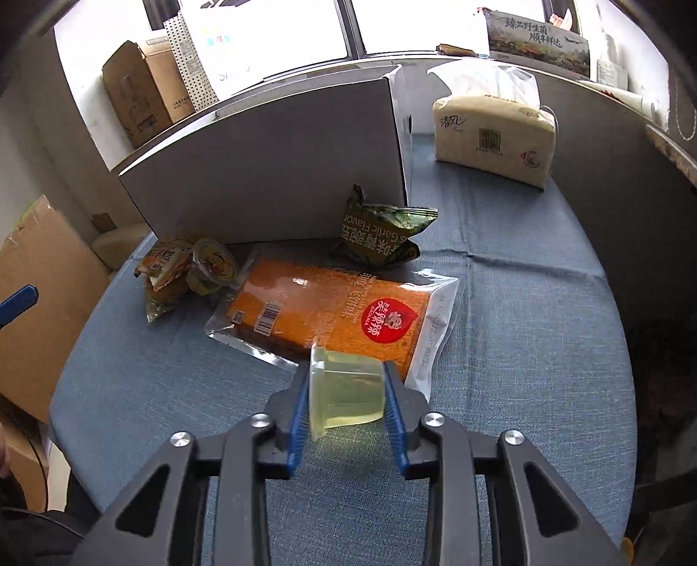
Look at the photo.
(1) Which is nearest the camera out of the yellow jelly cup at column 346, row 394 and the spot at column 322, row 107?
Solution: yellow jelly cup at column 346, row 394
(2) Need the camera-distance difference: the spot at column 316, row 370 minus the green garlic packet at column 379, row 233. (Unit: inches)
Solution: -2.3
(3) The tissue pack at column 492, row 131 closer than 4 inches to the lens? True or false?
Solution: False.
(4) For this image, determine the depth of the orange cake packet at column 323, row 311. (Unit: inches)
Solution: 6.1
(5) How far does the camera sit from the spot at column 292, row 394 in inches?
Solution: 3.7
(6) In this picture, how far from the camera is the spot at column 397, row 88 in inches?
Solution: 5.5
